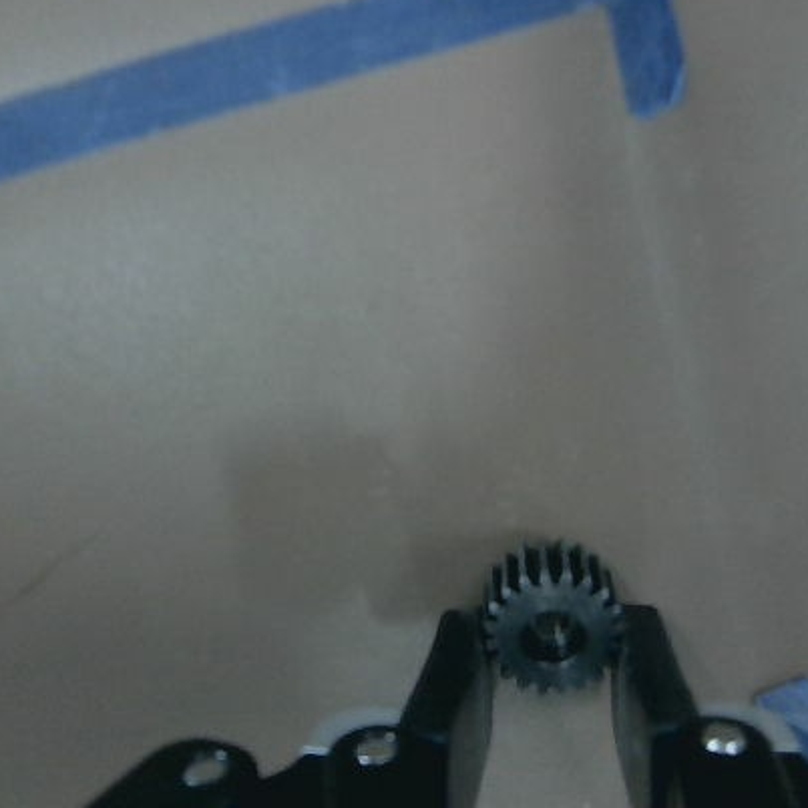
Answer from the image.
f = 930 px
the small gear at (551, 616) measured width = 0.022m.
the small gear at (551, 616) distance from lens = 0.149m.
